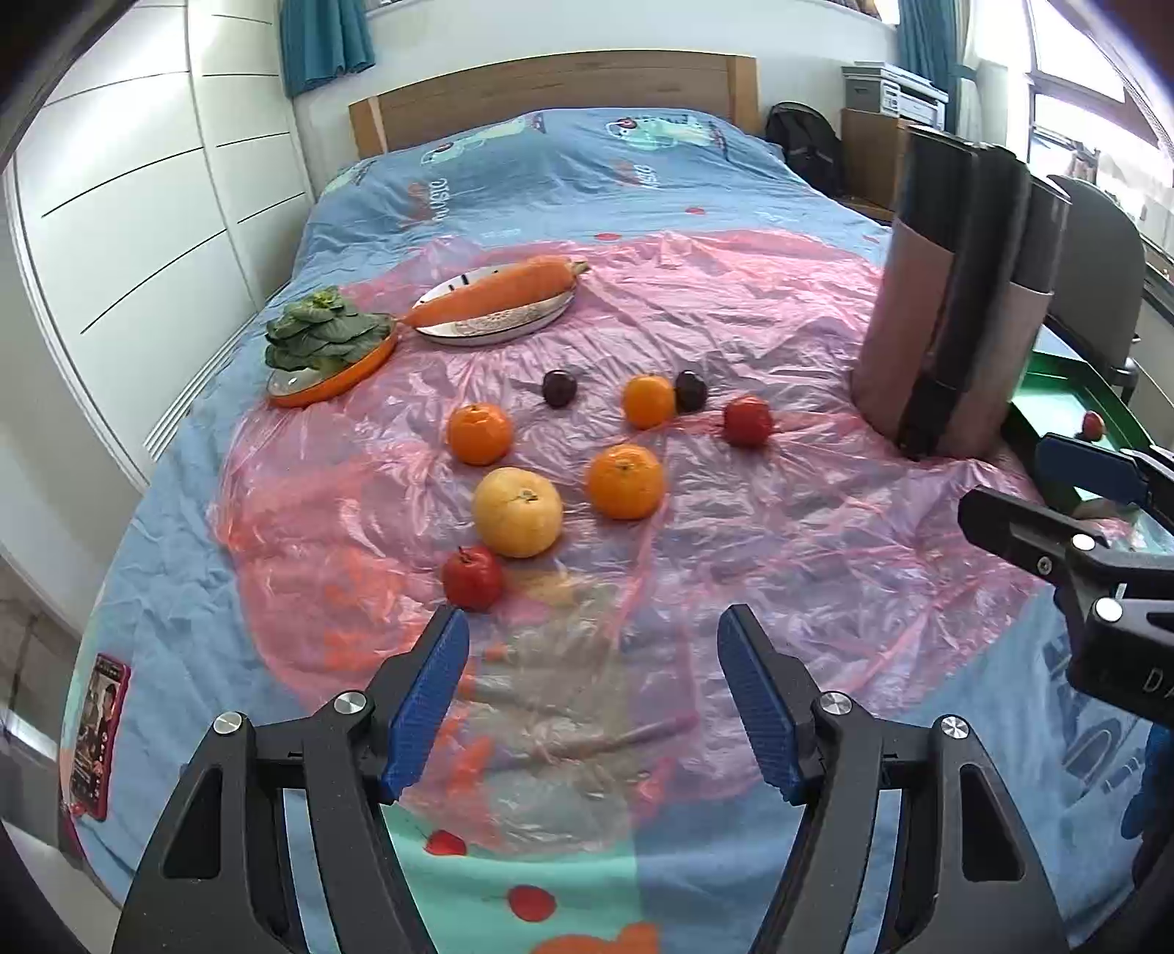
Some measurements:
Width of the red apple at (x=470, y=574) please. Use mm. 32 mm
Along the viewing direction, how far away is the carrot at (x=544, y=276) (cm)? 44 cm
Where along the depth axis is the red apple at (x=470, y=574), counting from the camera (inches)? 9 in
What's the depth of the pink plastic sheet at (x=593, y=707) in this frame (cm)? 19 cm
